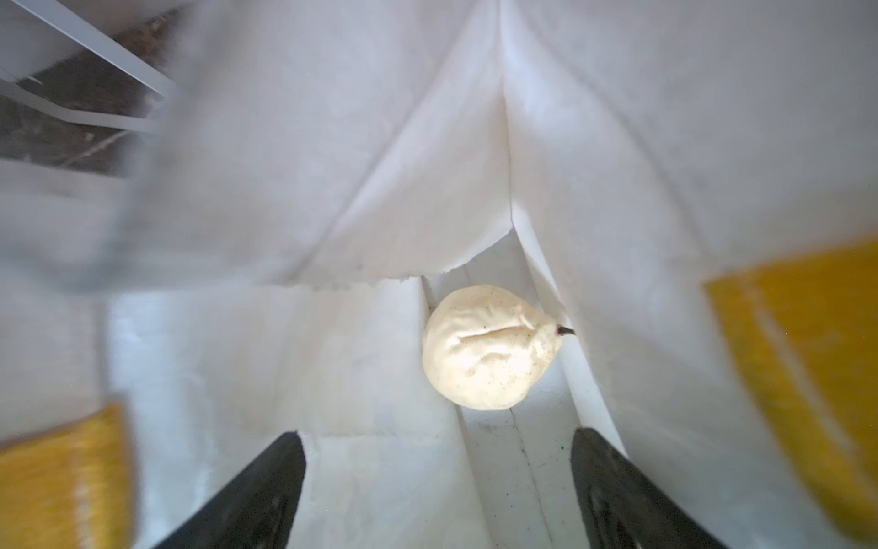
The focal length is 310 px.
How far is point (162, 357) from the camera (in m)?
0.087
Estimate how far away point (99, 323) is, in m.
0.077
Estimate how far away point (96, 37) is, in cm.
17.1
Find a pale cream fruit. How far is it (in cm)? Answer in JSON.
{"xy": [492, 344], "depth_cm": 16.9}
